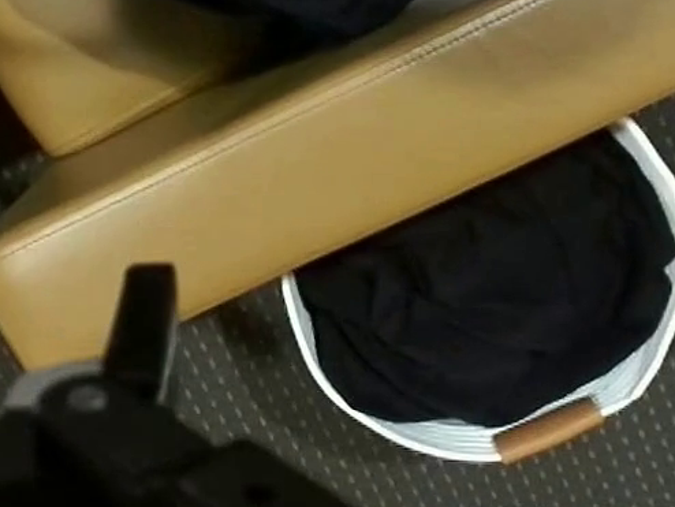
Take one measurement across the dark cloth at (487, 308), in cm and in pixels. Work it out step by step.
Physical size ≈ 38.6 cm
Edge pixels: (330, 381), (669, 225)
Apparent size = √((669 - 330)² + (381 - 225)²) = 373 px
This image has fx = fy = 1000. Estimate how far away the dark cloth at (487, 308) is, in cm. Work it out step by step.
Distance from the camera = focal length · physical size / apparent size = 1000 · 38.6 / 373 = 103.5 cm
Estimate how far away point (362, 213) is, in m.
0.61
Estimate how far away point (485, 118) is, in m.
0.60
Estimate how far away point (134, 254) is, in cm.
62.3
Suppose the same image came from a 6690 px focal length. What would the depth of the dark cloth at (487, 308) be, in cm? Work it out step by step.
Distance from the camera = focal length · physical size / apparent size = 6690 · 38.6 / 373 = 692.3 cm
